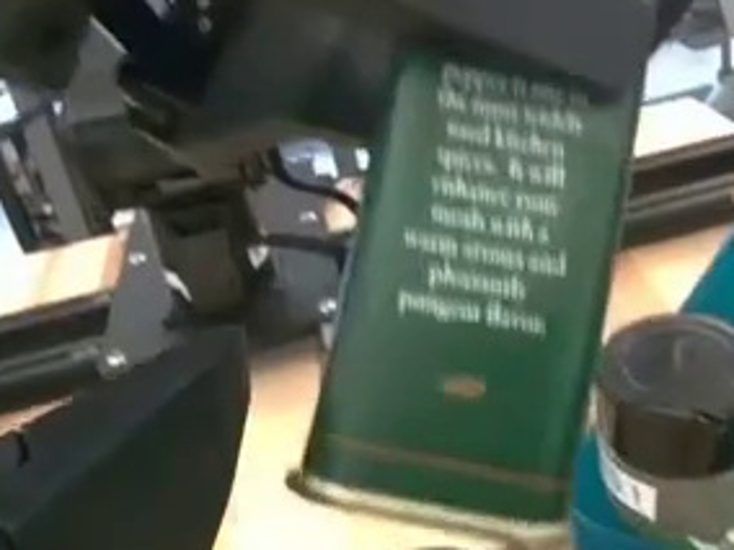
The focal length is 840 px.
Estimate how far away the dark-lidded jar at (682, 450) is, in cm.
22.1
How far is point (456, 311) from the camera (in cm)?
9.3
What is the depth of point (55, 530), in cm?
6.2
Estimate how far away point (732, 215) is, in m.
0.48
